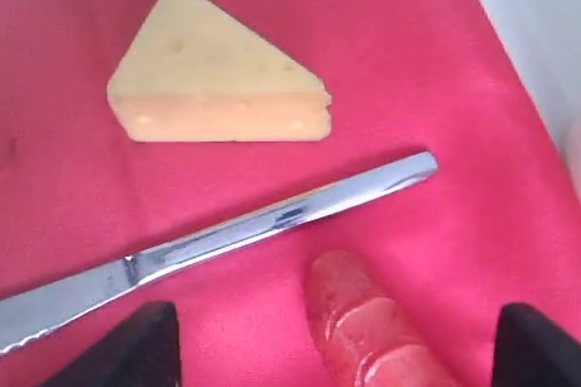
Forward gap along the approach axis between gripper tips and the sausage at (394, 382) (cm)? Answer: 4.5 cm.
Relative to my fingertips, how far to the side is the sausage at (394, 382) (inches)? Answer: Approximately 0.6 in right.
